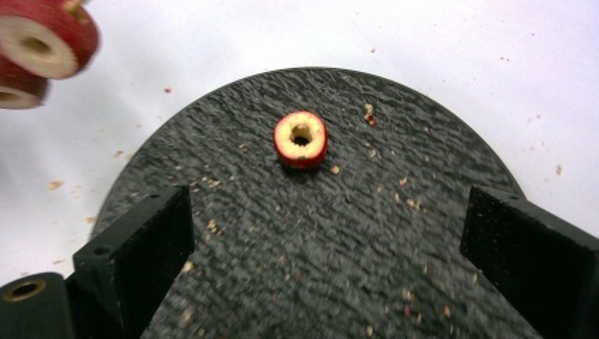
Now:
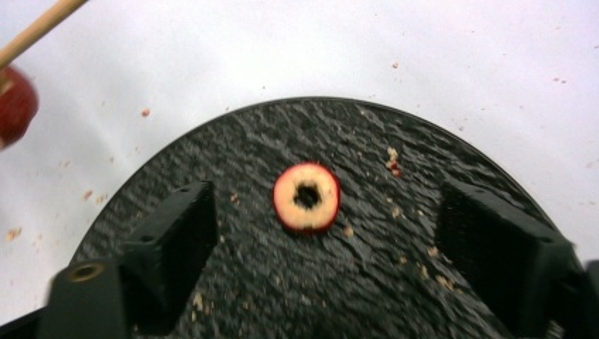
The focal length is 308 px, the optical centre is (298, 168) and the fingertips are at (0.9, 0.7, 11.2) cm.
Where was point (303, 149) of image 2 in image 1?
[297, 107]
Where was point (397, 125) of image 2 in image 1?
[372, 86]
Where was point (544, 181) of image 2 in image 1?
[495, 132]
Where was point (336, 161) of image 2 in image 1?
[324, 116]
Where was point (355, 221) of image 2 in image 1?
[340, 161]
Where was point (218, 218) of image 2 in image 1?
[227, 162]
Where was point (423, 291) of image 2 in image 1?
[396, 213]
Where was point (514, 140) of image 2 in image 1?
[470, 103]
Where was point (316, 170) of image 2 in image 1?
[308, 115]
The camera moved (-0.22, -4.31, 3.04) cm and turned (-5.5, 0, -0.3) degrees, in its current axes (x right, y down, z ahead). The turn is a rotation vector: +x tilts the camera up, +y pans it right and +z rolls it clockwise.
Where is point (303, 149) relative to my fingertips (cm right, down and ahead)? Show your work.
Match in image 1: (297, 107)
Lens distortion: small
Corrected for the turn = (297, 107) rotated by (5.5, 0, 0.3) degrees = (297, 76)
Parallax in y = 76 - 149 = -73 px
Pixels from centre = 76 - 168 = -92 px
Depth = (focal length * move down - pixels from centre * move ahead) / parallax = (308 * (-4.31) - (-92) * 3.04) / (-73) = (-1327.48 - (-279.68)) / (-73) = -1047.8 / (-73) = 14.4 cm
Right of the camera = (x - centre x) * depth / focal length = (303 - 298) * 14.4 / 308 = 0.2 cm
Down from the camera = (y - centre y) * depth / focal length = (149 - 168) * 14.4 / 308 = -0.9 cm
Offset = (right, down, depth) - fingertips = (0.2, -0.9, 14.4) - (0.9, 0.7, 11.2) = (-0.7, -1.6, 3.2) cm
Between the fingers? no
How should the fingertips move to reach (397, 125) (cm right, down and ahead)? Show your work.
Match in image 1: (372, 86)
Lens distortion: small
Corrected for the turn = (372, 86) rotated by (5.5, 0, 0.3) degrees = (375, 54)
Parallax in y = 54 - 125 = -71 px
Pixels from centre = 54 - 168 = -114 px
Depth = (focal length * move down - pixels from centre * move ahead) / parallax = (308 * (-4.31) - (-114) * 3.04) / (-71) = (-1327.48 - (-346.56)) / (-71) = -980.92 / (-71) = 13.8 cm
Right of the camera = (x - centre x) * depth / focal length = (397 - 298) * 13.8 / 308 = 4.4 cm
Down from the camera = (y - centre y) * depth / focal length = (125 - 168) * 13.8 / 308 = -1.9 cm
Offset = (right, down, depth) - fingertips = (4.4, -1.9, 13.8) - (0.9, 0.7, 11.2) = (3.5, -2.6, 2.6) cm
Between the fingers? no
